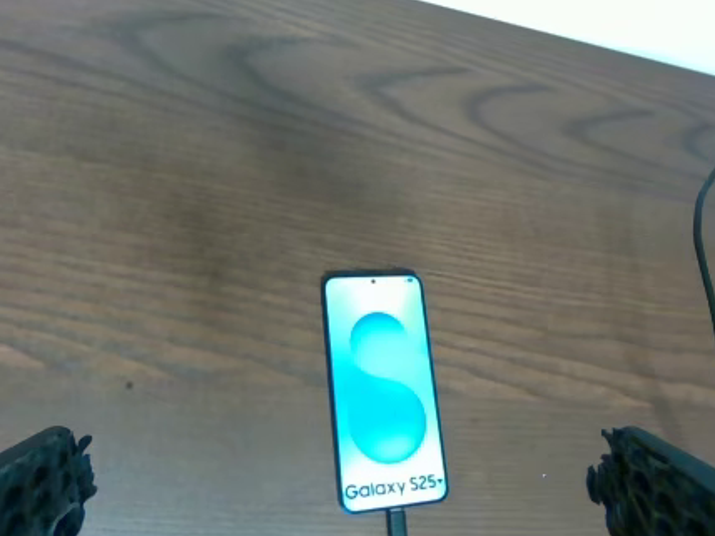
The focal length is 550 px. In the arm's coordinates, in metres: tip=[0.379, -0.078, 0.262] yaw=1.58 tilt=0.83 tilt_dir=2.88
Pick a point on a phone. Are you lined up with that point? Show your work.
Phone: pixel (380, 366)
Where the gripper would land, going straight down: (214, 453)
Error right in the image ≈ 0.106 m
Error up in the image ≈ 0.058 m
Image right, in the arm's axes = (cos(yaw), sin(yaw)) = (cos(1.58), sin(1.58)) = (-0.009, 1.000)
Image up, in the arm's axes = (-sin(yaw), cos(yaw)) = (-1.000, -0.009)
Move = error right · image right + error up · image up = 0.106 · (-0.009, 1.000) + 0.058 · (-1.000, -0.009) = (-0.059, 0.105) m
New position = tip + move = (0.379, -0.078) + (-0.059, 0.105) = (0.320, 0.027) m
Distance to move = √((-0.059)² + 0.105²) = 0.120 m
Lined up (within 0.02 m)? 0.120 ≥ 0.02, so no
